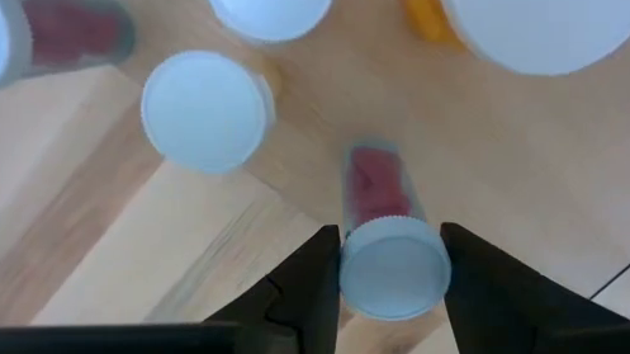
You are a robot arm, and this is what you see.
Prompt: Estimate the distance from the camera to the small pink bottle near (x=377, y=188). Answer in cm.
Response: 12.1 centimeters.

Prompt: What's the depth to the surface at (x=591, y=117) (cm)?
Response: 14.9 centimeters.

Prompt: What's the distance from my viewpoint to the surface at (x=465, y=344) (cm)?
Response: 8.5 centimeters.

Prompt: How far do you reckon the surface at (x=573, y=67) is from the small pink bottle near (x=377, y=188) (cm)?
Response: 6.0 centimeters.

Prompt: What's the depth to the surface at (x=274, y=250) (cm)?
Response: 21.9 centimeters.

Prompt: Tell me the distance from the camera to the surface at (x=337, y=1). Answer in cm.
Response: 13.8 centimeters.

